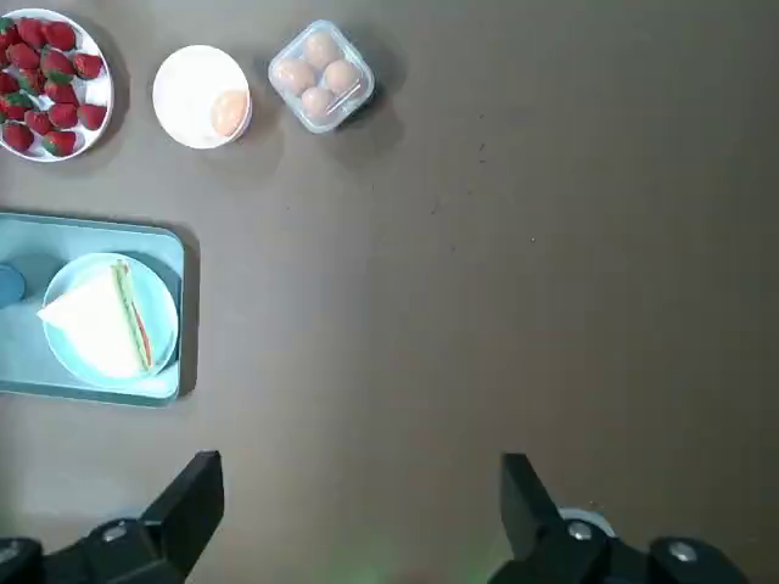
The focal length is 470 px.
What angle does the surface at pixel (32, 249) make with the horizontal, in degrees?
0

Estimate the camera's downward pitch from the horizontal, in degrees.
82

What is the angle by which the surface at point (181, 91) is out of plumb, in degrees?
65

